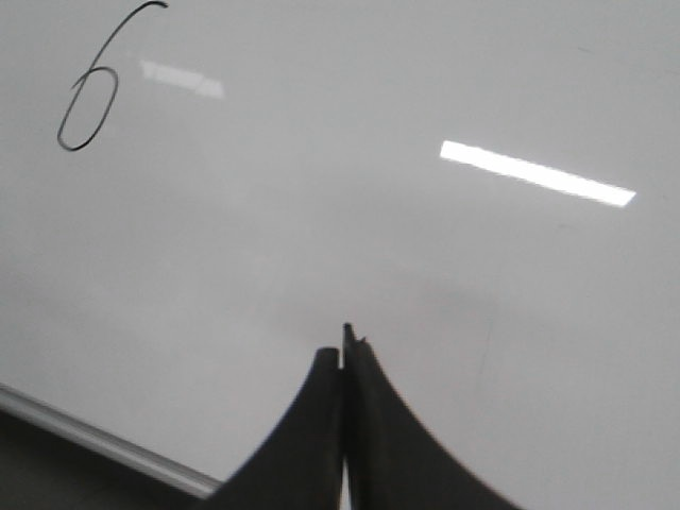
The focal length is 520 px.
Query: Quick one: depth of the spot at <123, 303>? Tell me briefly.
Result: About 39.7cm.
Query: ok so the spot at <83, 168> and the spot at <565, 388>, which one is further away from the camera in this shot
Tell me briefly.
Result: The spot at <83, 168> is farther.
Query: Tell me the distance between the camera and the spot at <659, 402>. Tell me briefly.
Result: Roughly 30.9cm from the viewpoint.
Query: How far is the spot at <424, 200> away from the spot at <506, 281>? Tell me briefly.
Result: About 7.1cm, straight-line.
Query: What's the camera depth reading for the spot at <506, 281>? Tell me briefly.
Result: It's roughly 32.3cm from the lens.
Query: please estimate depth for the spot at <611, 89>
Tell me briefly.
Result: Roughly 29.8cm from the viewpoint.
